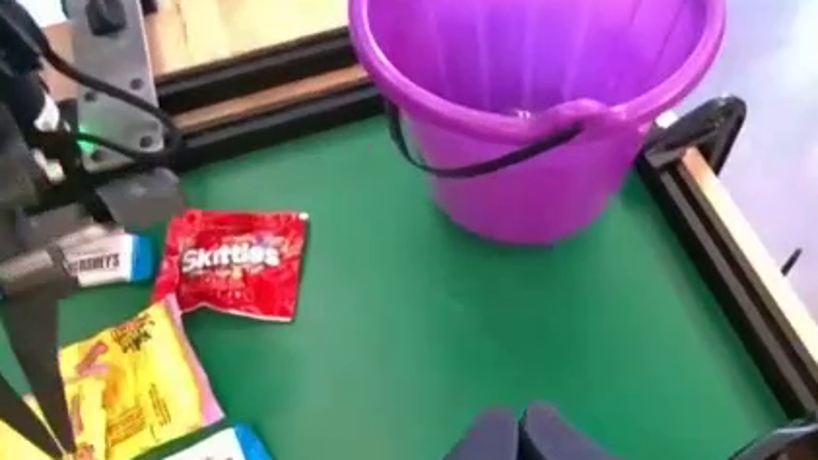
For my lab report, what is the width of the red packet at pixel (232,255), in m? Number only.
0.084
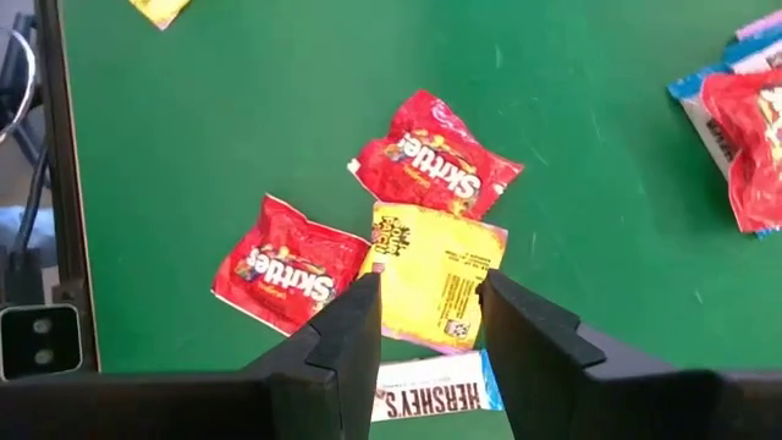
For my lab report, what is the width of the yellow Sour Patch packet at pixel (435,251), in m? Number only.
0.064
